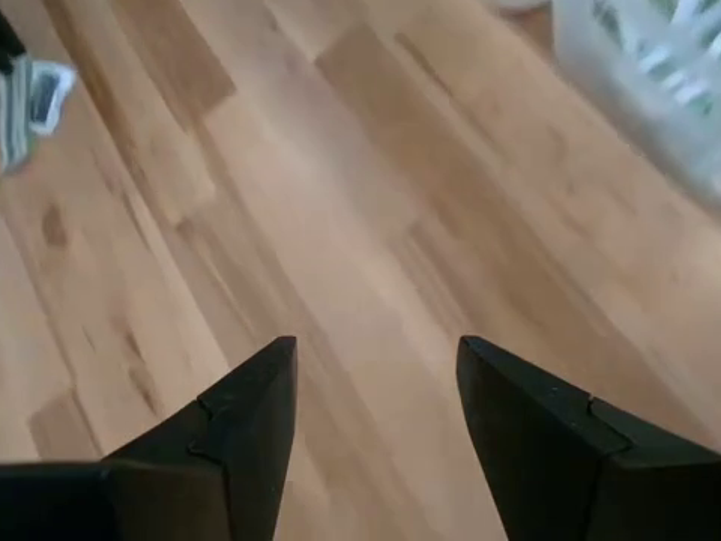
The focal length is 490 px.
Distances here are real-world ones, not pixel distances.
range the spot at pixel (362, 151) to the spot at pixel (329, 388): 5 inches
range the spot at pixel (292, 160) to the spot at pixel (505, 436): 9 inches
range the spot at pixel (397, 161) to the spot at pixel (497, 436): 7 inches
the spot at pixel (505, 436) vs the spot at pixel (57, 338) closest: The spot at pixel (505, 436)
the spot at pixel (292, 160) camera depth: 11 inches
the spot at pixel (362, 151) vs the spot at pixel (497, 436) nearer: The spot at pixel (497, 436)
